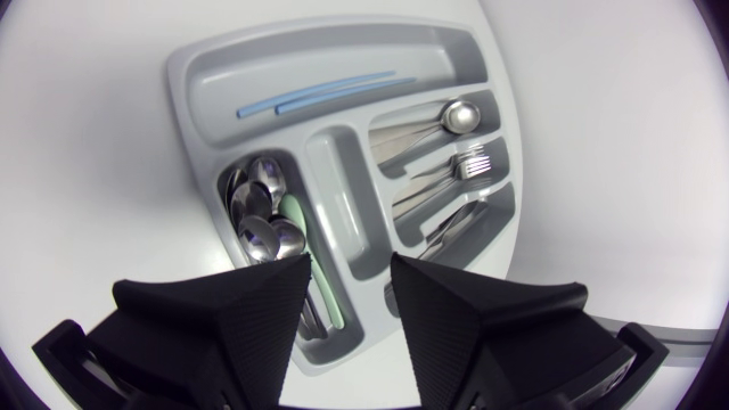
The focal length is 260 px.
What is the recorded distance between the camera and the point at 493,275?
41.4 cm

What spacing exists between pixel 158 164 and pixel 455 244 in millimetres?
322

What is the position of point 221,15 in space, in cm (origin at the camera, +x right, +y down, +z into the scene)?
(-11.6, -15.5, 16.6)

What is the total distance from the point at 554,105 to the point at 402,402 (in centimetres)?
63.8

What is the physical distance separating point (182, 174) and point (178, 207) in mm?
25

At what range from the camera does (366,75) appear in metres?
0.247

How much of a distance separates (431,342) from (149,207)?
0.641ft

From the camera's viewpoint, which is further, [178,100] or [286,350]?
[178,100]

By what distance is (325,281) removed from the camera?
21.4cm

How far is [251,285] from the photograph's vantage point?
0.073m

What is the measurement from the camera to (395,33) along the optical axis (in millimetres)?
234

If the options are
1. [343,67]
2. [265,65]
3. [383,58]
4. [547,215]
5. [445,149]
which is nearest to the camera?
[265,65]

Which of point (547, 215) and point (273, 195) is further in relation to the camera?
point (547, 215)

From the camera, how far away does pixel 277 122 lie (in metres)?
0.198

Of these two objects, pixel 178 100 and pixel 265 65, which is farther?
pixel 265 65

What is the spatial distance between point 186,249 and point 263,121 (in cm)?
11.8

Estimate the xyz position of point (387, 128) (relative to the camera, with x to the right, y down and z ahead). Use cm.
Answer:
(3.5, -6.6, 25.9)

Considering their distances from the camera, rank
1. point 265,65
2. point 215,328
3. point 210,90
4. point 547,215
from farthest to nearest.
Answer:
point 547,215, point 265,65, point 210,90, point 215,328

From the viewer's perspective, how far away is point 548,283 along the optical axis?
1.817 feet

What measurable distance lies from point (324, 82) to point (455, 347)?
0.225 meters

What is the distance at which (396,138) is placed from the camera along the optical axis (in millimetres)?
265

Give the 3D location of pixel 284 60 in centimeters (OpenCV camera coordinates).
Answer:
(-6.1, -11.5, 20.0)

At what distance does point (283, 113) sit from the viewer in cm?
20.0
